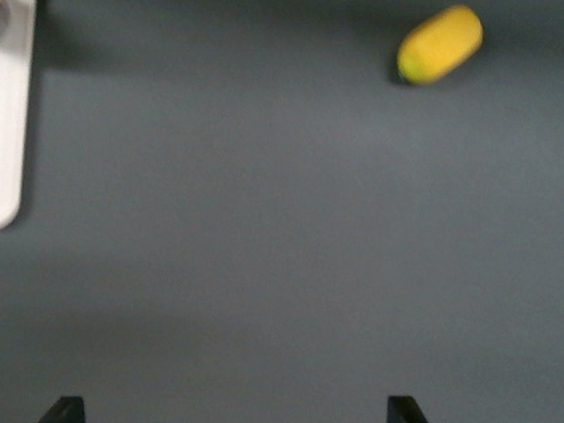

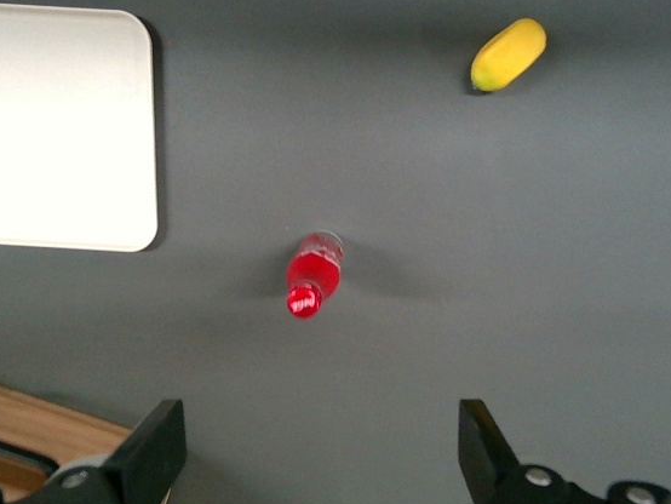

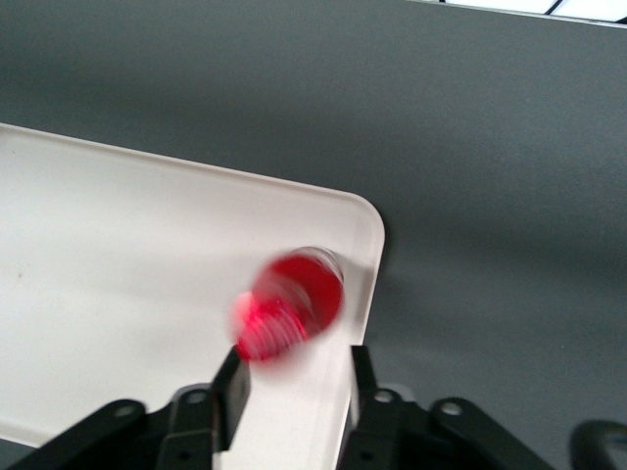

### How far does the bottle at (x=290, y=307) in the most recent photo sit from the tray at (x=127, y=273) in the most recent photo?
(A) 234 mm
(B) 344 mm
(A)

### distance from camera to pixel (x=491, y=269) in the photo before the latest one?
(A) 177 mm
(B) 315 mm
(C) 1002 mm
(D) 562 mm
(D)

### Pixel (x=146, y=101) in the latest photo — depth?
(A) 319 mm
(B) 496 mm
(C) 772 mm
(A)

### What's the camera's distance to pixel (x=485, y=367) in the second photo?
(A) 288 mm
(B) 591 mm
(B)

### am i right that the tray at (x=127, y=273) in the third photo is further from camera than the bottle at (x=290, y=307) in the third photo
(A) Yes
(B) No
(A)

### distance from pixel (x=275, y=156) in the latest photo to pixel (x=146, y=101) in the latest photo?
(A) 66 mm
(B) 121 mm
(B)

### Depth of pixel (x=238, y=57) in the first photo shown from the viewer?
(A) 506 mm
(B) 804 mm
(A)

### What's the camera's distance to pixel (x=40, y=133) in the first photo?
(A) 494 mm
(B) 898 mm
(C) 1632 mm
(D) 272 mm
(A)

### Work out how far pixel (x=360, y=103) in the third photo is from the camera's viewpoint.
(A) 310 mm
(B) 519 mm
(A)

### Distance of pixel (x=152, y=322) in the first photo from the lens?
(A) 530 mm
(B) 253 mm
(A)

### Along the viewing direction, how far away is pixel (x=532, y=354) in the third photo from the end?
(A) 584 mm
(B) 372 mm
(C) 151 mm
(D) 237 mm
(A)

